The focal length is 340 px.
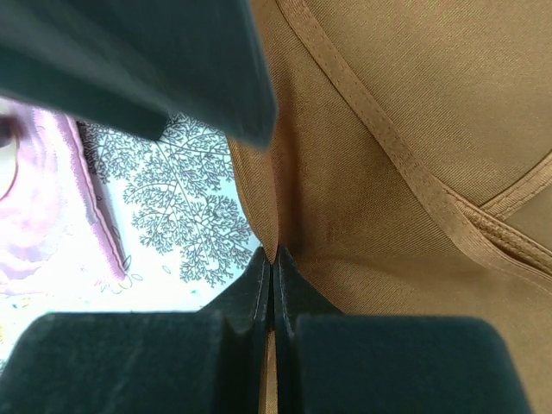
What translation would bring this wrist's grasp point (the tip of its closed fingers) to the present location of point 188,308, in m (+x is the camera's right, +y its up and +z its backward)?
(-0.044, -0.032, -0.027)

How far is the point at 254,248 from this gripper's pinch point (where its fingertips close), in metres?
0.012

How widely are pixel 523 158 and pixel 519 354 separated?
0.260ft

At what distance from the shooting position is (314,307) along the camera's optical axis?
0.269 feet

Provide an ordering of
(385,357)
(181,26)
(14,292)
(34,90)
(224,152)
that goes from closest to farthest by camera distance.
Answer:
(385,357)
(181,26)
(34,90)
(224,152)
(14,292)

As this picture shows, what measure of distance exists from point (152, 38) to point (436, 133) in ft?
0.340

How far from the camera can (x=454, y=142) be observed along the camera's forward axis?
0.123 meters

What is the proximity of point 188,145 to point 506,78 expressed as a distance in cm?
12.5

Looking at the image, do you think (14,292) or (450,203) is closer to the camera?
(450,203)

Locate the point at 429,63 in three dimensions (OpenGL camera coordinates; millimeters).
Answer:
(54, 52, -119)

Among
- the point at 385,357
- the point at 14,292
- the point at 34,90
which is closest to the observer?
the point at 385,357

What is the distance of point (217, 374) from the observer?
33 mm

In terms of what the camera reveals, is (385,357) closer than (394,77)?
Yes

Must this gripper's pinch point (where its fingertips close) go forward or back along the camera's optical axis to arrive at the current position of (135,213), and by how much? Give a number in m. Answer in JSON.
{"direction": "forward", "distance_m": 0.020}

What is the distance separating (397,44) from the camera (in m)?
0.119

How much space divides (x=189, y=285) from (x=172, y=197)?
0.046 m

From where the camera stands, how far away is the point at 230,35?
70 millimetres

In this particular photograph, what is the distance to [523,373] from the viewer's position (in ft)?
0.449

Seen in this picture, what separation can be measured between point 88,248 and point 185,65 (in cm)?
12.9

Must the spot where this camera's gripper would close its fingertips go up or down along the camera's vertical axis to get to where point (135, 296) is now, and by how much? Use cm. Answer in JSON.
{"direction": "down", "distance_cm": 2.7}

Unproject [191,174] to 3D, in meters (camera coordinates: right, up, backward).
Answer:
(-0.039, 0.017, -0.155)

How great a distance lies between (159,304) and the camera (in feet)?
0.591

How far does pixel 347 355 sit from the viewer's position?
31mm

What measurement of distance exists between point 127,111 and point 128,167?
0.044m

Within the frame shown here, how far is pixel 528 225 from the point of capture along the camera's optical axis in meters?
0.123

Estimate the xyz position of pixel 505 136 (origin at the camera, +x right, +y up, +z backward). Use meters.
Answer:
(0.081, 0.026, -0.119)

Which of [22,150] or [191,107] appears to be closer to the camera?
[191,107]
